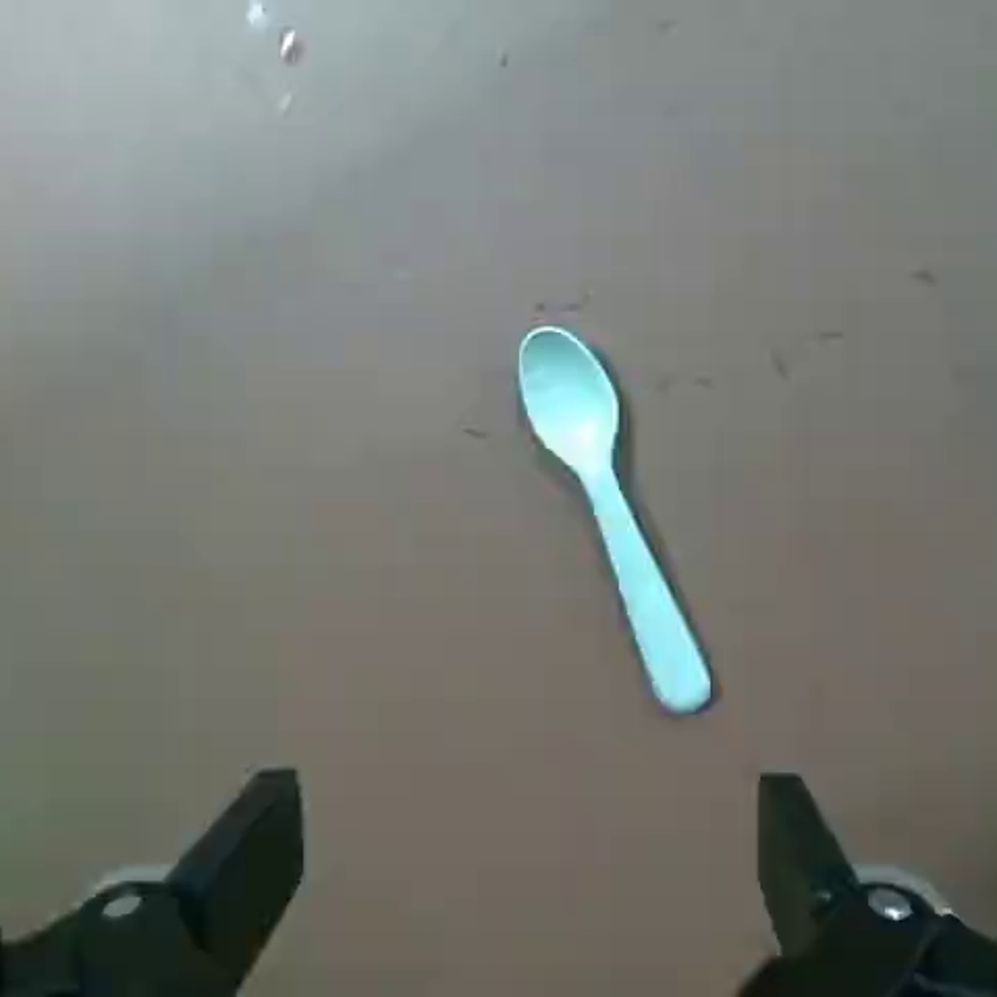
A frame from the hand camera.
I want to know how far the spoon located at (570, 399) is from the camera. (in cm) -> Depth: 29.1 centimetres.
How far does the spoon sit to either side of the jaws, in cm? -> 0.4 centimetres right.
